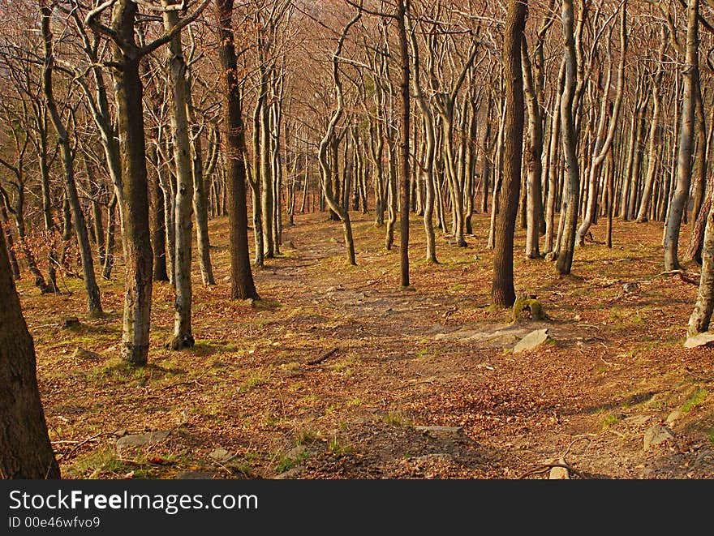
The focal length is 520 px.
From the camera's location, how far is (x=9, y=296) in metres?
3.44

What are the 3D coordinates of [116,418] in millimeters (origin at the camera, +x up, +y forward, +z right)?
(-2089, 7207, -3349)

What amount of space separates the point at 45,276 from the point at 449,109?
1844 centimetres

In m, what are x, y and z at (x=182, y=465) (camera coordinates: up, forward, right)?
(-1.88, 4.94, -1.67)

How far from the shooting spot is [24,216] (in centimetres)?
2194

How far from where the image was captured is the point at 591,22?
56.3 feet

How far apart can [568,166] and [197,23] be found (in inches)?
423

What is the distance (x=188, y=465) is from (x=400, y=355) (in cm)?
558

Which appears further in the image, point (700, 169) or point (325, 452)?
point (700, 169)

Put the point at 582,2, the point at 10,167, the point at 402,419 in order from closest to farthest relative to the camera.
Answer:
the point at 402,419
the point at 582,2
the point at 10,167

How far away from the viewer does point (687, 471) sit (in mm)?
4676

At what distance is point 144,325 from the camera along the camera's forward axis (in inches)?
355

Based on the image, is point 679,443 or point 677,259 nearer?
point 679,443

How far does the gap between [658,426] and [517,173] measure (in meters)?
6.64

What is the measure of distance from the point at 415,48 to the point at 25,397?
16.2m

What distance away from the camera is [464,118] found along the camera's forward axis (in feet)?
83.5

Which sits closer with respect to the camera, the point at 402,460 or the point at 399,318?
the point at 402,460

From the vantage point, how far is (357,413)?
7.00 meters

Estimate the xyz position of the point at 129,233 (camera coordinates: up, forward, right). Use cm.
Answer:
(56, 849, -373)

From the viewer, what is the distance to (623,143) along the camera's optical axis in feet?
116

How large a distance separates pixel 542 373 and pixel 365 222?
26.5 m

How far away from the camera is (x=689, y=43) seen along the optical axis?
12.2m

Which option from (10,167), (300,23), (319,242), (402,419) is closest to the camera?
(402,419)
